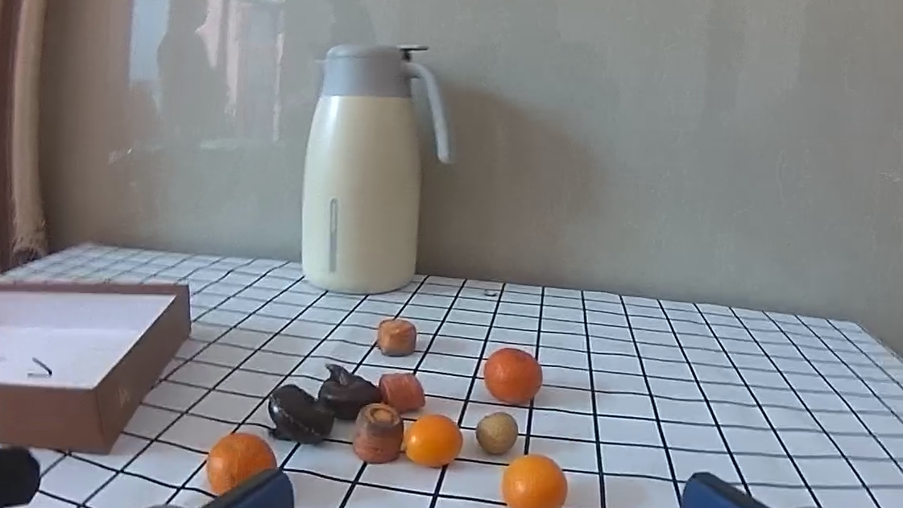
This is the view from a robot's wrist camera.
Input: On screen, must the box at [50, 366] move down or up to reach the cream thermos jug?
Output: up
Input: In the image, to move the cream thermos jug to the smoother orange at [434, 439], is the direction down or up?
Output: down
Input: is the smoother orange at [434, 439] too wide for a gripper opening of 7 cm? (Y/N)
Output: N
Input: To get to the box at [50, 366], which way along the depth axis does the cream thermos jug move, closer to the camera or farther from it?
Output: closer
Input: When the box at [50, 366] is moved to the cream thermos jug, does it go right or left in the photo?
Output: right
Input: From the camera's view, compared with the box at [50, 366], is the smoother orange at [434, 439] right or left?
Output: right
